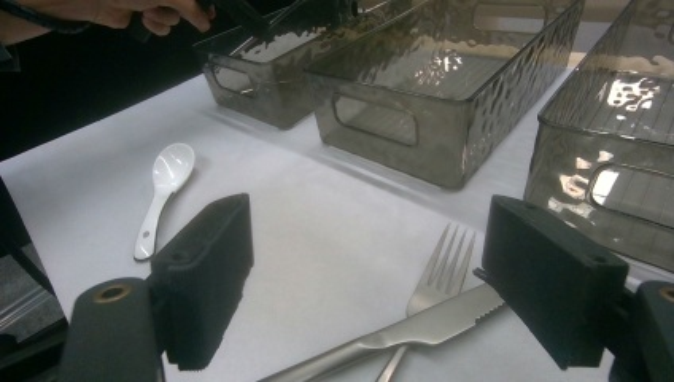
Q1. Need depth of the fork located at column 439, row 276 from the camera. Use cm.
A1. 21.3

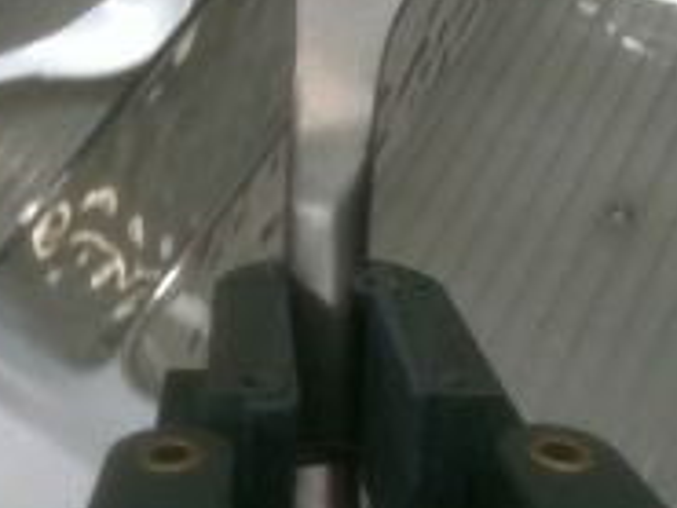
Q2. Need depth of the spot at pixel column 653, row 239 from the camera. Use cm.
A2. 25.7

